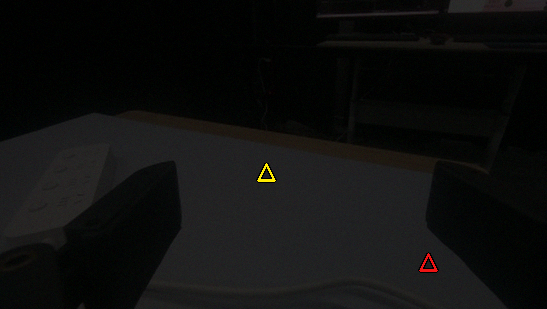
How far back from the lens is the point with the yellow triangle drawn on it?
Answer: 0.4 m
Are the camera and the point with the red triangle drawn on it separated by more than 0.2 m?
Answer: Yes
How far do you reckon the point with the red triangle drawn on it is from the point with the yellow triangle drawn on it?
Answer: 0.2 m
